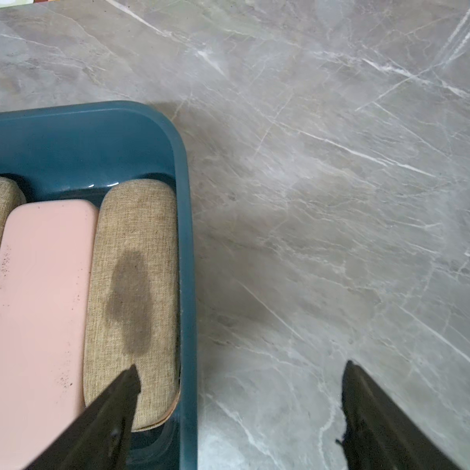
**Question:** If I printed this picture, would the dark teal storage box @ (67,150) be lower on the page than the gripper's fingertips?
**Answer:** No

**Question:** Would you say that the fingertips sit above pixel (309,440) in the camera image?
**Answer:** Yes

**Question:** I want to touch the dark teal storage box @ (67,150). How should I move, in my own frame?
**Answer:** Left by 13.3 cm, up by 5.0 cm and forward by 14.9 cm

